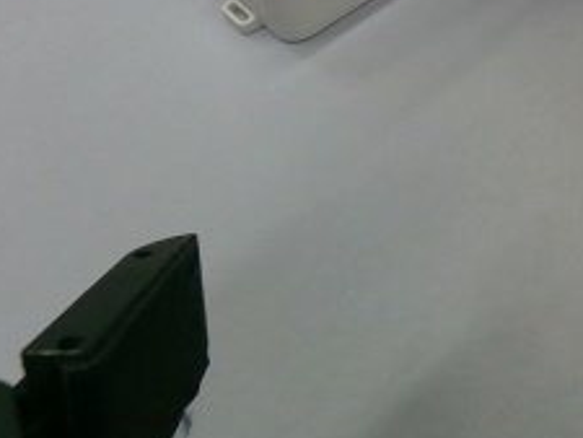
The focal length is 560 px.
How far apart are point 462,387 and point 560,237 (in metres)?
0.054

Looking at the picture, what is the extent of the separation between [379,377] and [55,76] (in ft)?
0.667

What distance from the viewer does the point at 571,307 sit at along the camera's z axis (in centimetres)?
14.7

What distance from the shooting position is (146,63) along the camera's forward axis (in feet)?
0.841

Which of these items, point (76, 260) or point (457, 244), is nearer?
point (457, 244)

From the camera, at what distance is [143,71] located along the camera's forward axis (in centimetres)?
25.4

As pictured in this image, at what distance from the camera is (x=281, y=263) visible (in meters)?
0.182

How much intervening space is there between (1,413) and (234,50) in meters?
0.202

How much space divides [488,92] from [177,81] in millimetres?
127

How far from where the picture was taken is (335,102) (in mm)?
212

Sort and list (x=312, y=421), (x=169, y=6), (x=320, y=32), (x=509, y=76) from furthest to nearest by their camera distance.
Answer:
(x=169, y=6)
(x=320, y=32)
(x=509, y=76)
(x=312, y=421)

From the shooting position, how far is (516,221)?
6.50 inches

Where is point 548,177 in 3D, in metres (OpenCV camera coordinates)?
(0.081, -0.013, 0.169)

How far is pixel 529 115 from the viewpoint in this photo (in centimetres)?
18.4

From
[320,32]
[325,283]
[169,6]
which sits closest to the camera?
[325,283]

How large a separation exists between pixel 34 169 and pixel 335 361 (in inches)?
5.94

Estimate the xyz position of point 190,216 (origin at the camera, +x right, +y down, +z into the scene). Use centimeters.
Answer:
(-3.4, -0.1, 20.3)

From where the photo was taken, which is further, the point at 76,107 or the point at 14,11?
the point at 14,11

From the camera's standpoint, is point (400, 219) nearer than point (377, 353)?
No

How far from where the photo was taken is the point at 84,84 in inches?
10.23

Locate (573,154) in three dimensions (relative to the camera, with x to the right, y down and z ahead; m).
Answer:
(0.091, -0.021, 0.171)

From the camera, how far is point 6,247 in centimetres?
22.0
